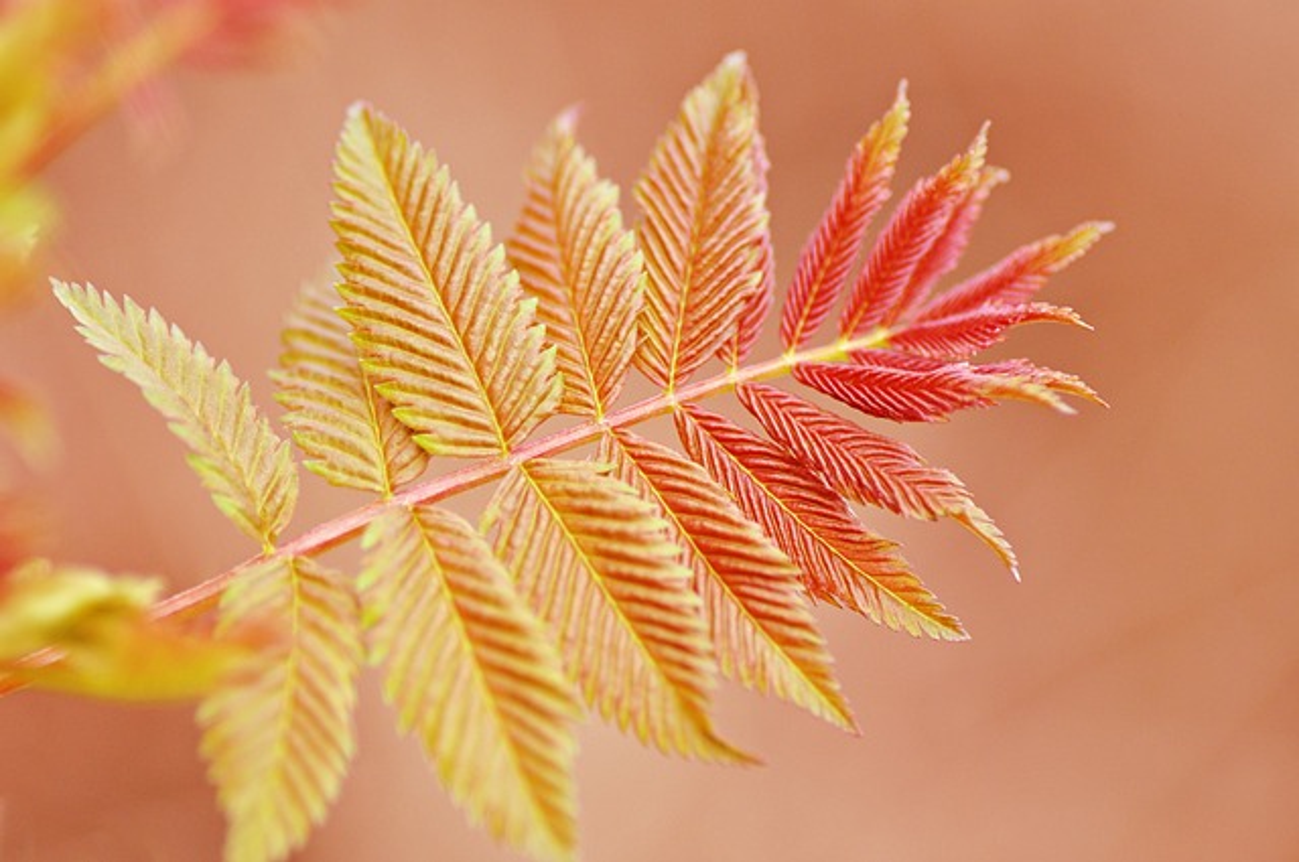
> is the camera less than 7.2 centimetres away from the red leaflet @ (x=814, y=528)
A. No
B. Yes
A
